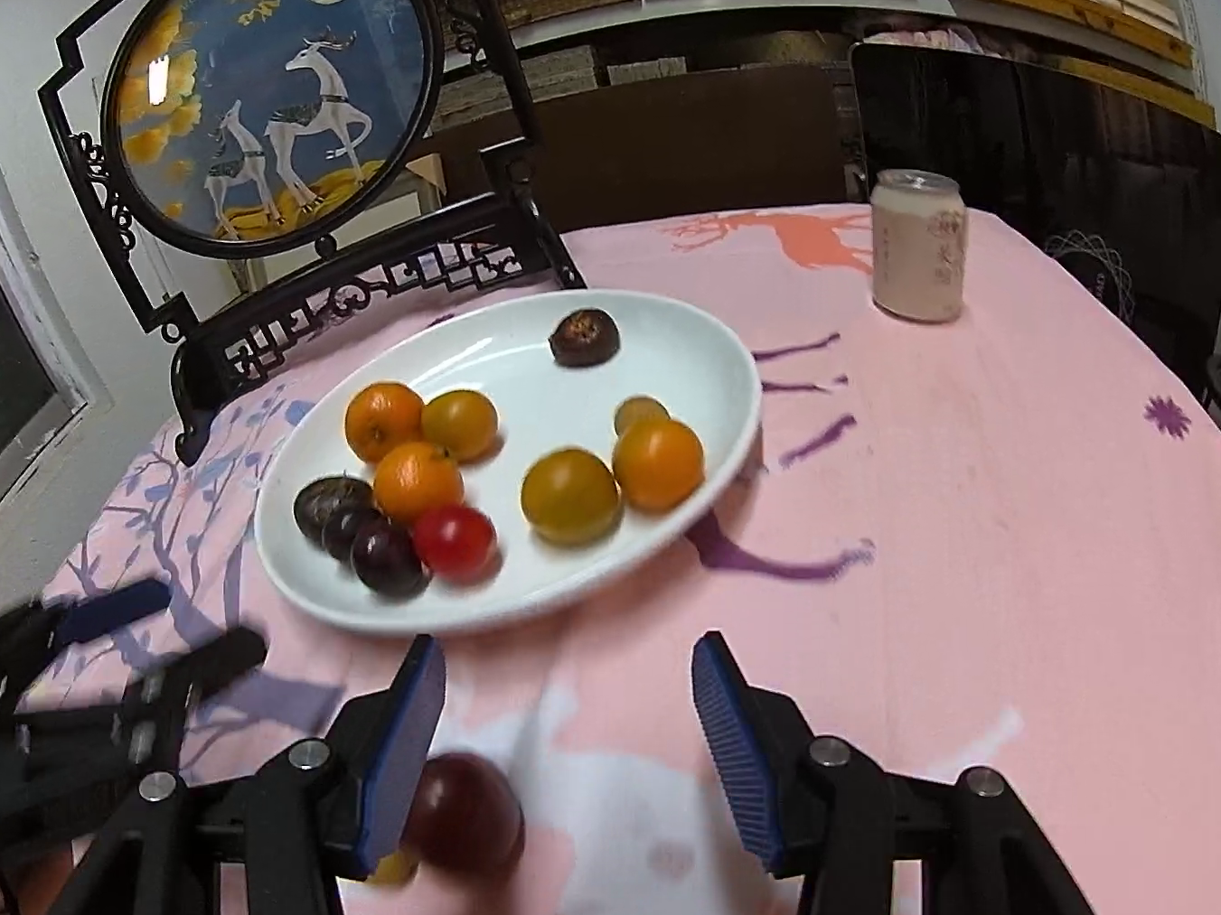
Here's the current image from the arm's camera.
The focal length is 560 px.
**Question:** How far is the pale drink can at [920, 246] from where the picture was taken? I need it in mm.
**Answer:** 255

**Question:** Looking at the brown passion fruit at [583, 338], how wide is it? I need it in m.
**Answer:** 0.041

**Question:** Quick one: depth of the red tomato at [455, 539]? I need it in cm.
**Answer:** 20.7

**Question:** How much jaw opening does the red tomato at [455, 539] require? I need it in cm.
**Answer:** 3.2

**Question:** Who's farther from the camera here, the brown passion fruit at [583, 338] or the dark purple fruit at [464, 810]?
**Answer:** brown passion fruit

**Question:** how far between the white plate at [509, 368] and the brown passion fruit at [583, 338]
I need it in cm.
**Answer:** 5.6

